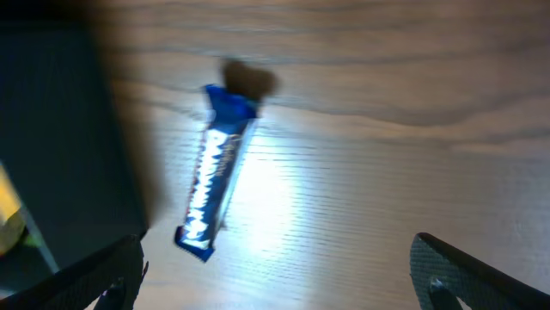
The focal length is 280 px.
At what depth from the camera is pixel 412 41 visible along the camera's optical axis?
5.74 inches

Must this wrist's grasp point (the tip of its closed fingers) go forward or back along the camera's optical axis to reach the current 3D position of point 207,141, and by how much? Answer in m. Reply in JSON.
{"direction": "forward", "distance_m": 0.071}

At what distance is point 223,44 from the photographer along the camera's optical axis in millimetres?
167

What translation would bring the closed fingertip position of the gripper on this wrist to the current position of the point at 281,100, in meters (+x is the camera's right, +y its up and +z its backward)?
(0.006, 0.068, -0.080)

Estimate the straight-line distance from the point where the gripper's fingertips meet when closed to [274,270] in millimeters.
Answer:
168

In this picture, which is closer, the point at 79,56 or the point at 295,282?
the point at 79,56

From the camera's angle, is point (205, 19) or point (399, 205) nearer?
point (205, 19)

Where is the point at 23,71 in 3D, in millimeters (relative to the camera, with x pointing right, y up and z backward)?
(-130, 43, -144)

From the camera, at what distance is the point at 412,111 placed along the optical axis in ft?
0.531

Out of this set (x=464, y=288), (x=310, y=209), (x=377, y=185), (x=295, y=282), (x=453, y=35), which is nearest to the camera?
(x=464, y=288)

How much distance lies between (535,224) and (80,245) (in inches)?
11.78

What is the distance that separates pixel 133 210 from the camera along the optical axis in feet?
0.781

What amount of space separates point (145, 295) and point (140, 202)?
13.8 cm

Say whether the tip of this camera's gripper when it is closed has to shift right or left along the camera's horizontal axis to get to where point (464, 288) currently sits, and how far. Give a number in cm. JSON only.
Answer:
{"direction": "right", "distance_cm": 4.5}

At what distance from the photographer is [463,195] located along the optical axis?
178 millimetres

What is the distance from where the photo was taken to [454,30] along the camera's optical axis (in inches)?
5.49

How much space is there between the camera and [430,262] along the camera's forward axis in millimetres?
79

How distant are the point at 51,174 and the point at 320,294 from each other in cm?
22.5

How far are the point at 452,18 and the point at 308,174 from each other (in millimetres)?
119

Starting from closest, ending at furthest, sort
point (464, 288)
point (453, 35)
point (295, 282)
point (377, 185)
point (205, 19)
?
point (464, 288) < point (453, 35) < point (205, 19) < point (377, 185) < point (295, 282)

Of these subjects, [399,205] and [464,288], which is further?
[399,205]

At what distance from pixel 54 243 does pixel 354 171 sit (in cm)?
19.4

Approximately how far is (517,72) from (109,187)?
10.45 inches

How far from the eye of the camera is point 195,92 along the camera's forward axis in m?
0.185

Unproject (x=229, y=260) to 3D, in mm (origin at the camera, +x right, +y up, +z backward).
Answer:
(-40, -97, -254)

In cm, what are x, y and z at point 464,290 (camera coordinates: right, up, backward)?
(4.5, -3.2, -6.5)

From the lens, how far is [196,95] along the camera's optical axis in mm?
186
